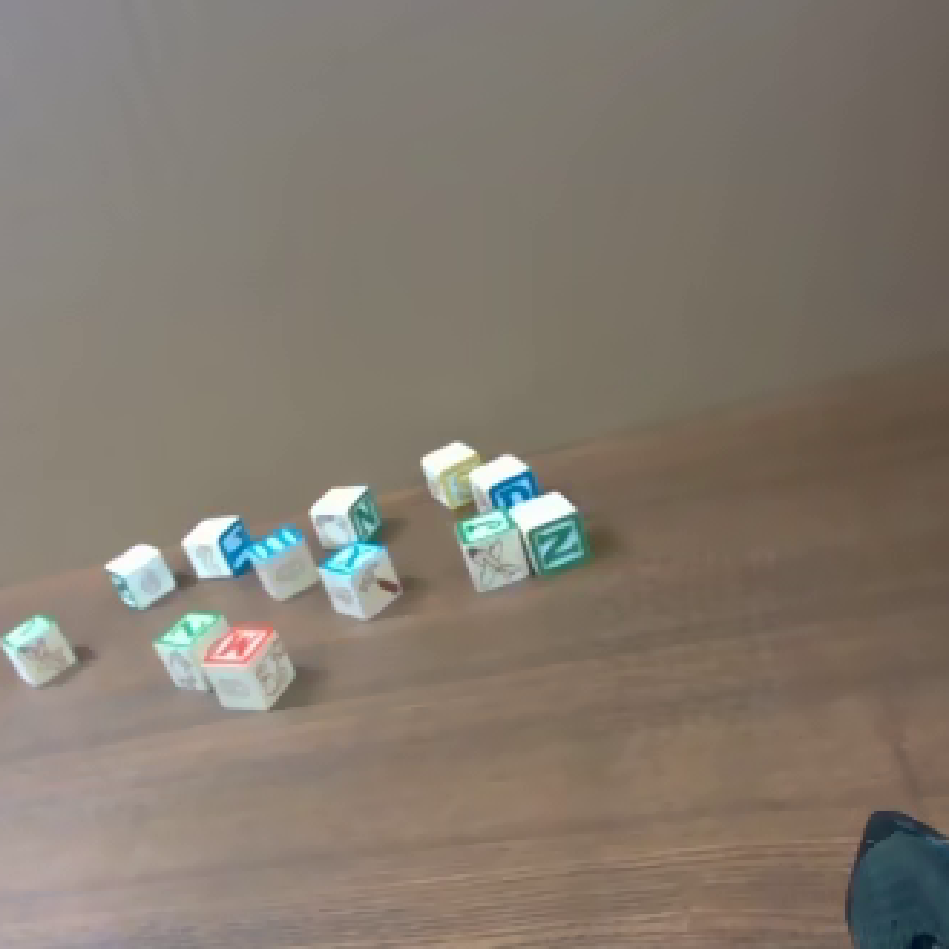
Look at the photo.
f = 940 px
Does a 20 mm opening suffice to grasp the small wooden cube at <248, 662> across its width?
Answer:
Nope.
